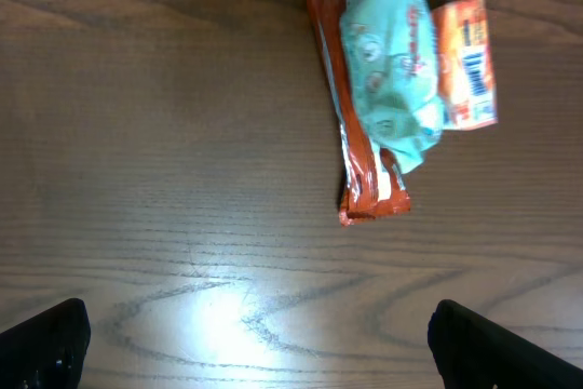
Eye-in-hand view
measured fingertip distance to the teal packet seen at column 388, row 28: 181 millimeters
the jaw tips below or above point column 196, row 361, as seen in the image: above
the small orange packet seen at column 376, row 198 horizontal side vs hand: right
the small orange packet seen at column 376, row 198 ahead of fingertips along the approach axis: 150 millimeters
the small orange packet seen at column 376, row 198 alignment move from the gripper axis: right: 84 millimeters, down: 38 millimeters
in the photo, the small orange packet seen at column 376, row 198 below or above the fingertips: above
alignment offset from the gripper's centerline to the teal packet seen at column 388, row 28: right: 75 millimeters, up: 70 millimeters
